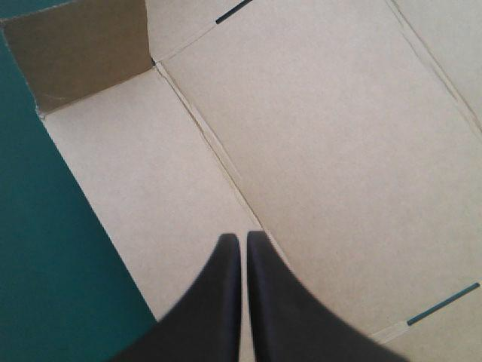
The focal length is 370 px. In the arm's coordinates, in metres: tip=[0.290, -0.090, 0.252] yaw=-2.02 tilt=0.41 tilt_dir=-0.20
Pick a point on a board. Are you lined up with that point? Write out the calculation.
Board: at (339, 151)
Spot straight below the gripper: (264, 208)
Gap right in the picture ≈ 0.060 m
Gap up in the picture ≈ 0.044 m
Picture right, in the arm's axes = (cos(yaw), sin(yaw)) = (cos(-2.02), sin(-2.02)) = (-0.434, -0.901)
Picture up, in the arm's axes = (-sin(yaw), cos(yaw)) = (0.901, -0.434)
Move = gap right · picture right + gap up · picture up = 0.060 · (-0.434, -0.901) + 0.044 · (0.901, -0.434) = (0.014, -0.073) m
New position = tip + move = (0.290, -0.090) + (0.014, -0.073) = (0.304, -0.163) m
Distance to move = √(0.014² + (-0.073)²) = 0.074 m
Lined up (within 0.02 m)? 0.074 ≥ 0.02, so no
